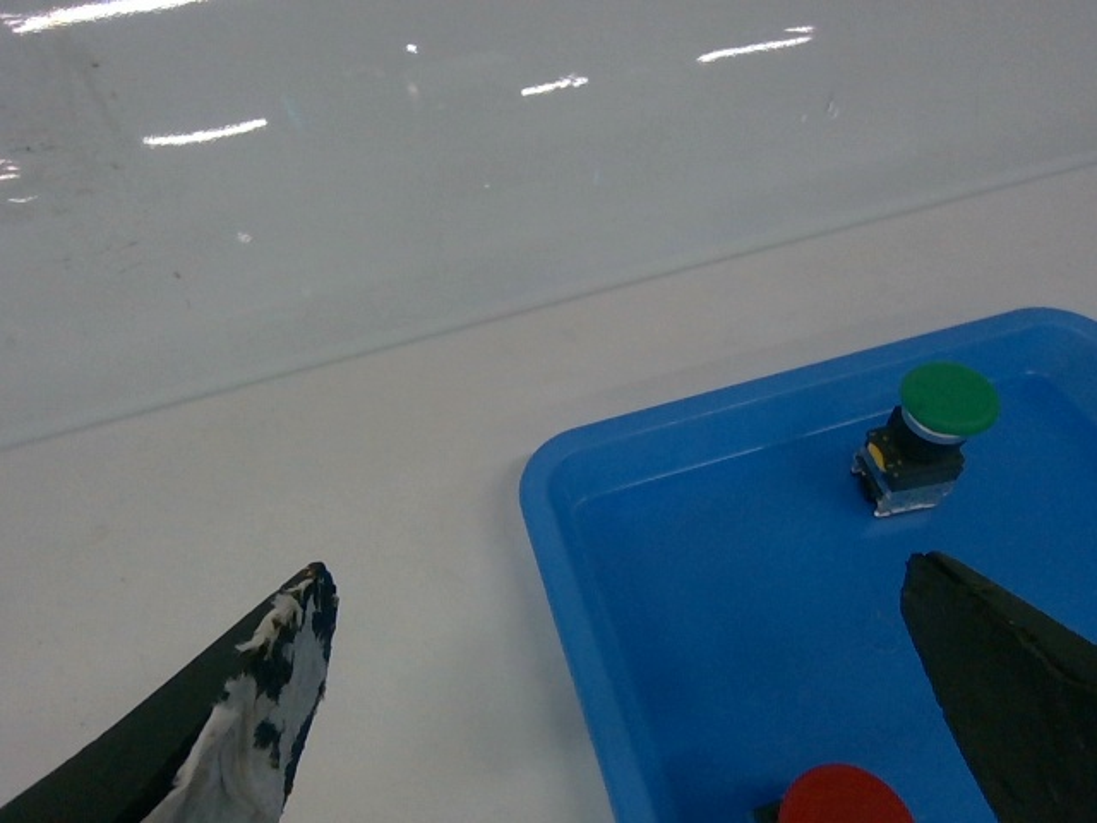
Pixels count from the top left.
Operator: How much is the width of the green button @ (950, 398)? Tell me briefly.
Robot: 1.6 in wide.
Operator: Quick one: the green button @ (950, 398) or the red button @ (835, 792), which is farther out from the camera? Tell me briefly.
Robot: the green button
